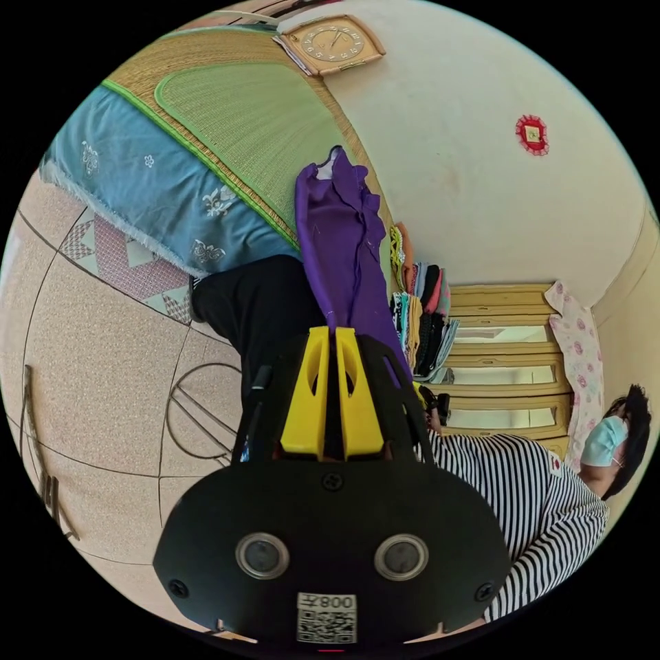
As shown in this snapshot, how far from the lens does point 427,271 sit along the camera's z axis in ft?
5.188

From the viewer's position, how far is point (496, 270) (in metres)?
1.523

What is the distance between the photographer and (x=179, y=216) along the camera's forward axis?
30.0cm

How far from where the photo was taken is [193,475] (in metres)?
0.697

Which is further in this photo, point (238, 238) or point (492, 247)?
point (492, 247)

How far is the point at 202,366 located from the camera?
82.2cm

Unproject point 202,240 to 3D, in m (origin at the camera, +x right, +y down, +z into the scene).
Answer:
(-0.316, -0.233, 0.374)

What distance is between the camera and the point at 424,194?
110.7cm

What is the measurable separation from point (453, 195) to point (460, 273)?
0.924 m

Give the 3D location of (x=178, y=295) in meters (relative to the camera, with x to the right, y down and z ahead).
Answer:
(-0.703, -0.184, 0.707)

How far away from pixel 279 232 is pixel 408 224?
1456mm

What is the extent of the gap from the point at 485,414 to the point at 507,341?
754 mm

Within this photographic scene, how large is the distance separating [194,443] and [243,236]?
98.0cm

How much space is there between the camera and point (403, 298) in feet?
3.919

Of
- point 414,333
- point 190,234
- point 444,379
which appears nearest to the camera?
point 190,234

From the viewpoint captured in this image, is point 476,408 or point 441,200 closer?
point 441,200

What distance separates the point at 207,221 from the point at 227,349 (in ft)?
2.499

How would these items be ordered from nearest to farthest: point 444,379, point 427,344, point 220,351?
point 220,351, point 427,344, point 444,379

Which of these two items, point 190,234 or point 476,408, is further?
point 476,408

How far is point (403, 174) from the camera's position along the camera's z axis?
3.338 ft

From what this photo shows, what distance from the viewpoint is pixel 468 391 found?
154.5 centimetres

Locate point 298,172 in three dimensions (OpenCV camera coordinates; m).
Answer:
(-0.098, -0.460, 0.424)

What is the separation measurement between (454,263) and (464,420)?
1527mm
